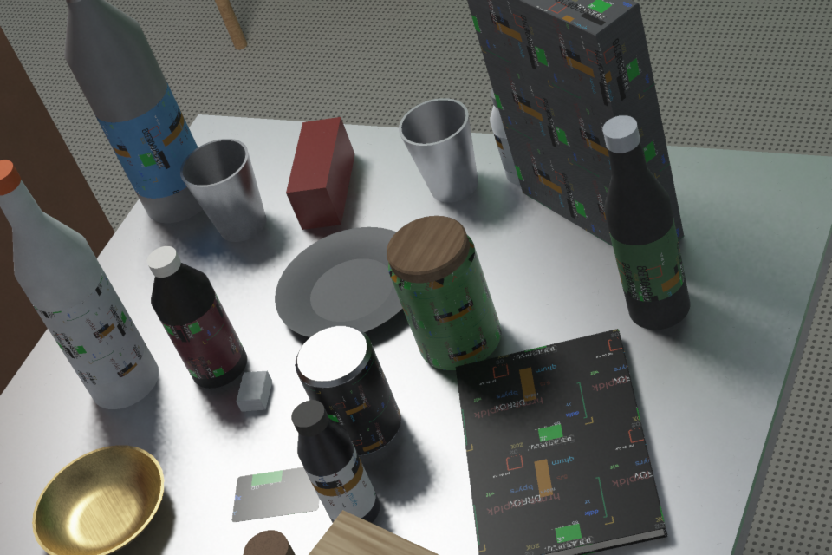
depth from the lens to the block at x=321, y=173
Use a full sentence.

The distance from the camera to the block at x=321, y=173 is 1.65 meters.

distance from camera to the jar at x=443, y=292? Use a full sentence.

From the lens, the jar at x=443, y=292 is about 1.39 meters away.

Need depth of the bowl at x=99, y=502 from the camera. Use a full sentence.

From the lens, the bowl at x=99, y=502 is about 1.47 meters away.

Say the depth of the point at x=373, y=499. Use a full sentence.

The camera's distance to the point at x=373, y=499 comes out to 1.36 meters.

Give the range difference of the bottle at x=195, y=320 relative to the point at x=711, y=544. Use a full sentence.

Compared with the point at x=711, y=544, the bottle at x=195, y=320 is farther from the lens by 0.22 meters.

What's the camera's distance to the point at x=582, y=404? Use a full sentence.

The distance from the camera to the point at x=582, y=404 is 1.38 meters.

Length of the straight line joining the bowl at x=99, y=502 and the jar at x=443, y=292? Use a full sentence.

Measured point to point, the bowl at x=99, y=502 and the jar at x=443, y=292 are 0.40 meters apart.

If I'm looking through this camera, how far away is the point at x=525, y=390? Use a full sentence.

The estimated depth of the point at x=525, y=390 from the camera is 1.41 meters.

